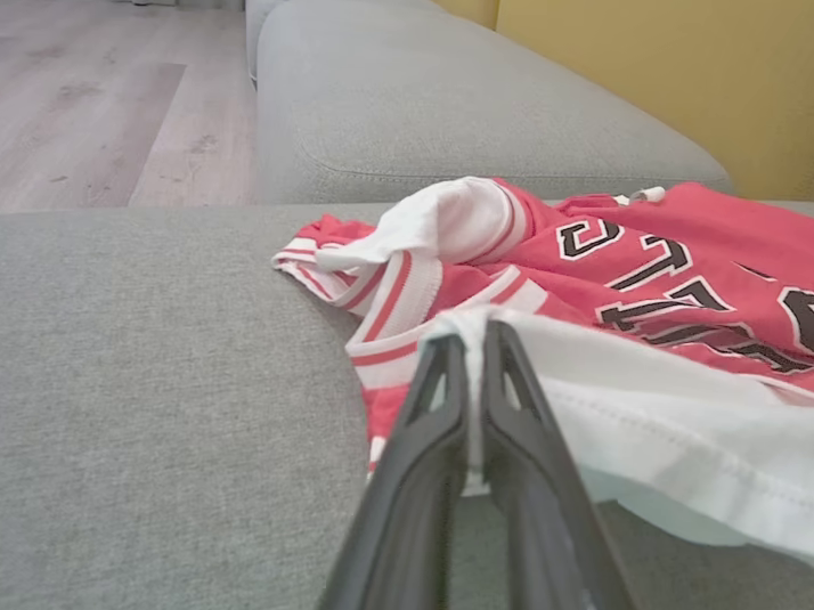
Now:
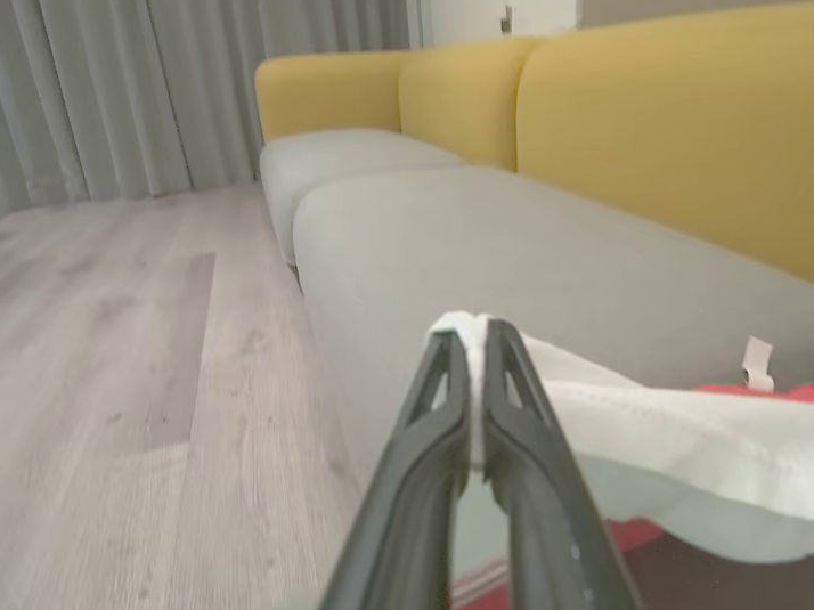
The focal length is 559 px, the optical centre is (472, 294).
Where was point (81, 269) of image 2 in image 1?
[48, 54]
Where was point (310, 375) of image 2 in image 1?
[253, 180]
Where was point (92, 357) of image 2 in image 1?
[47, 128]
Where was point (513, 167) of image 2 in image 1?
[492, 24]
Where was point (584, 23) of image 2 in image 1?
out of view
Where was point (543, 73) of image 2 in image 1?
out of view
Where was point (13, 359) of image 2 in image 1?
out of view
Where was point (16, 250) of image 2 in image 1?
out of view
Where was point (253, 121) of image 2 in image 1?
out of view
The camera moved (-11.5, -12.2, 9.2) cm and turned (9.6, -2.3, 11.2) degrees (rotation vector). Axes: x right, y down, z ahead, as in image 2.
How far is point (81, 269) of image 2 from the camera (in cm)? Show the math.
In image 1: (48, 54)
Lens distortion: too large to triangulate
Depth by eye ≈ 189.5 cm
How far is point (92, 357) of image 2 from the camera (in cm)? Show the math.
In image 1: (47, 128)
Lens distortion: too large to triangulate
Depth by eye ≈ 129.4 cm
